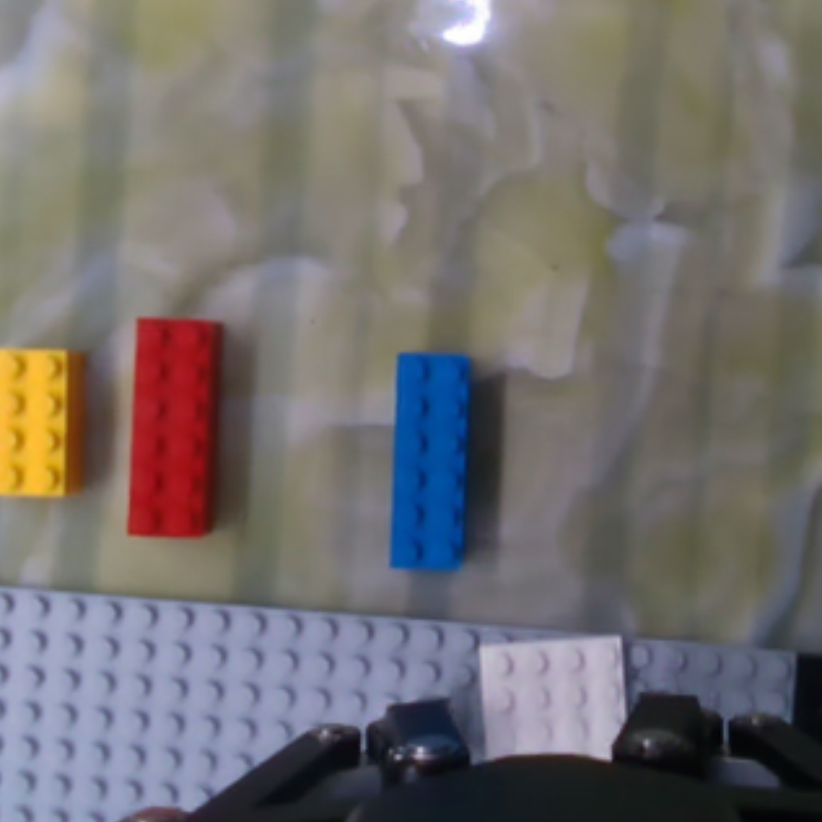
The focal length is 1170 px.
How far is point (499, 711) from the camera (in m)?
0.262
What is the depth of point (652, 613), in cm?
26.9
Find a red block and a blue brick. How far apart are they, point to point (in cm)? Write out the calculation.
Red block: at (177, 346), depth: about 25.5 cm
Blue brick: at (431, 416), depth: about 25.6 cm
Gap in the image plane: about 5.7 cm
Depth gap = 25.6 - 25.5 = 0.1 cm
Straight-line distance = sqrt(gap in the image plane^2 + depth gap^2) = sqrt(5.7^2 + 0.1^2) = 5.7 cm
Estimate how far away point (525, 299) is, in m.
0.267
